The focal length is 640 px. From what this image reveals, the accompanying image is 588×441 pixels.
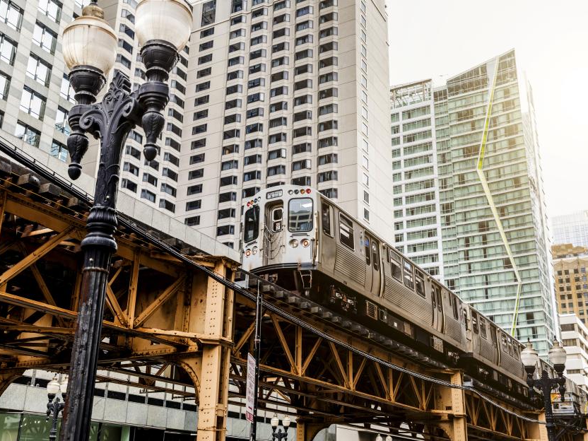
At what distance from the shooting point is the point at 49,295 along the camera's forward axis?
1134cm

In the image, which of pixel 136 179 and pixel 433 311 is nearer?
pixel 433 311

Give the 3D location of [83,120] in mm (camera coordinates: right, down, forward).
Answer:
(-2168, -1031, 6687)

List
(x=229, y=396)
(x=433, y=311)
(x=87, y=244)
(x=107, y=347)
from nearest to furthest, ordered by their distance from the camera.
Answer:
(x=87, y=244), (x=107, y=347), (x=229, y=396), (x=433, y=311)

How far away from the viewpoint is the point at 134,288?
38.8 feet

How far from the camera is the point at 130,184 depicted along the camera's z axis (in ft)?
257

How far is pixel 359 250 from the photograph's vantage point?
21204 millimetres

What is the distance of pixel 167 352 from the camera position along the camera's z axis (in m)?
12.7

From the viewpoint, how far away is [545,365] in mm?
39981

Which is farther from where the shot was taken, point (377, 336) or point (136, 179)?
point (136, 179)

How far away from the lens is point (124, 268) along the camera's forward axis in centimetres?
1359

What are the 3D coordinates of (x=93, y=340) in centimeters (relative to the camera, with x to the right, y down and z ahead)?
(-176, 106, 569)

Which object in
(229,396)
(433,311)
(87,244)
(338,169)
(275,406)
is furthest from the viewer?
(338,169)

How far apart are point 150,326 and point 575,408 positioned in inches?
1354

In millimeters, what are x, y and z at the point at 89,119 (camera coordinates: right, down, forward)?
(-2091, -1037, 6627)

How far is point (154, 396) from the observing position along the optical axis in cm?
4365

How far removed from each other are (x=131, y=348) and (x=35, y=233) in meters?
3.54

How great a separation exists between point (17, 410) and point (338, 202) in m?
45.9

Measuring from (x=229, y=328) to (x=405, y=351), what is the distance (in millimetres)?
9642

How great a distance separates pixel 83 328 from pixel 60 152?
57.6 meters

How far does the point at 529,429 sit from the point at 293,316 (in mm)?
26355

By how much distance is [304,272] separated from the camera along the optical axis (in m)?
18.6

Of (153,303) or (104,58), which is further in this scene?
(153,303)
